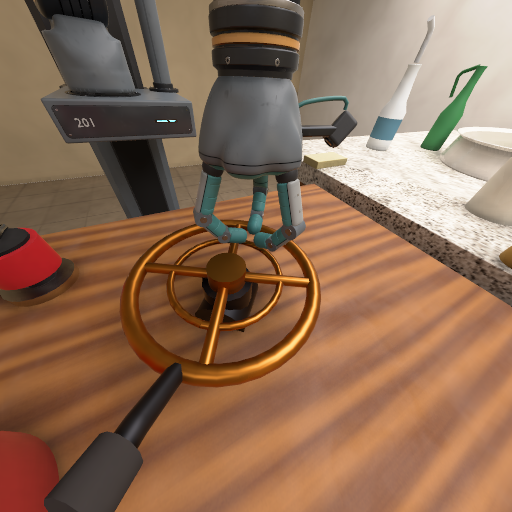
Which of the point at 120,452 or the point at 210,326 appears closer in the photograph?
the point at 120,452

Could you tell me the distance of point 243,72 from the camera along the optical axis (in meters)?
0.114

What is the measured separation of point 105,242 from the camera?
324mm

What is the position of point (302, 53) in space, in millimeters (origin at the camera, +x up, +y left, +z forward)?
(2756, -633, 2499)

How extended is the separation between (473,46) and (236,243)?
2.394 metres

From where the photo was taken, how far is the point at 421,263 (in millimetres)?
337

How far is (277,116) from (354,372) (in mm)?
255

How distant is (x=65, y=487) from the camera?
75 millimetres

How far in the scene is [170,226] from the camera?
368 mm

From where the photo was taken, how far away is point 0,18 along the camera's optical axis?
1437 mm

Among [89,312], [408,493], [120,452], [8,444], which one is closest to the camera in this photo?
[120,452]

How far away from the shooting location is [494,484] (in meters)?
0.152

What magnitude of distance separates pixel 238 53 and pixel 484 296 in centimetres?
45.4

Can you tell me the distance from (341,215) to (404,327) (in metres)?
0.272

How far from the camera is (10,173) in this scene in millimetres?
1979

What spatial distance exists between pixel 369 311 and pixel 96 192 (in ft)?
8.961

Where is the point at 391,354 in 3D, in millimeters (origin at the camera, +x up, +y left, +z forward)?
(-118, -162, 220)

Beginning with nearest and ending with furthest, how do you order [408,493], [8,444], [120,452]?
[120,452], [8,444], [408,493]

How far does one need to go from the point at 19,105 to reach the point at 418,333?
3241 mm

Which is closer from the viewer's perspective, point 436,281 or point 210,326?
point 210,326

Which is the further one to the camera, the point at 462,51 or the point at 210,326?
the point at 462,51

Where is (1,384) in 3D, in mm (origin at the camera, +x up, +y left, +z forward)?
(-124, 246, 178)

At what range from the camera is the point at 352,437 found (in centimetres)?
16.7
